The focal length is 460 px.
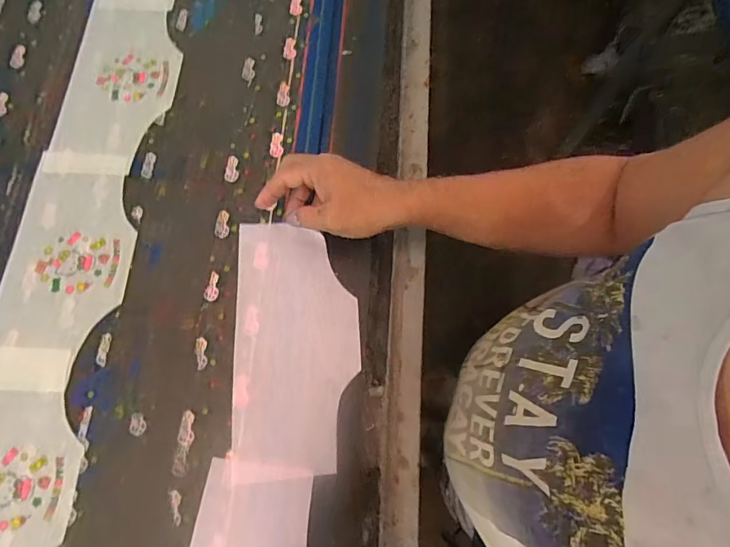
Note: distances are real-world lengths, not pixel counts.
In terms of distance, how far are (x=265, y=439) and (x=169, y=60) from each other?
51.1 cm

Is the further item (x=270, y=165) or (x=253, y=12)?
(x=253, y=12)

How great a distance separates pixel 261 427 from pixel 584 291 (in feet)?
1.136

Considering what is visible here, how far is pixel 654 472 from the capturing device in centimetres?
23.4

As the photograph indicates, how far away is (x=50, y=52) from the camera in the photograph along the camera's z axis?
0.660 meters

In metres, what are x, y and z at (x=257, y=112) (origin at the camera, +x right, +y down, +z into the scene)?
(-0.138, -0.211, 0.611)

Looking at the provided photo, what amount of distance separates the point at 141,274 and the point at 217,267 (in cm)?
8.4

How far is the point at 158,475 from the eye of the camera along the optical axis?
478mm

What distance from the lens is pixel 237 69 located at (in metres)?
0.634

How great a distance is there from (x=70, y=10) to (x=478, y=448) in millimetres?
788

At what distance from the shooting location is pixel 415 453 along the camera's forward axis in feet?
1.609

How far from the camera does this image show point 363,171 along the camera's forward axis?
0.462 m

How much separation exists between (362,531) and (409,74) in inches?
22.57

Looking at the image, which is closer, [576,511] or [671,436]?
[671,436]

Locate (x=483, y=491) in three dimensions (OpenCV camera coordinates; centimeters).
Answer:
(10.0, 18.2, 37.4)

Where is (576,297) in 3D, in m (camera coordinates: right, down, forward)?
(0.179, 0.020, 0.371)

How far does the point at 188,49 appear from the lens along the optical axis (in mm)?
642

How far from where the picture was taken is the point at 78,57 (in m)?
0.652

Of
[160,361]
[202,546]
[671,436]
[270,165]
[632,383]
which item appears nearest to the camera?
[671,436]

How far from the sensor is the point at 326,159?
46.9cm

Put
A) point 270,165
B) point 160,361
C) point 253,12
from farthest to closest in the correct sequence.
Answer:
point 253,12 → point 270,165 → point 160,361

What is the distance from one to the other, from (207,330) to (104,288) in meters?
0.128

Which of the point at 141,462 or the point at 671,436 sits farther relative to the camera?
the point at 141,462
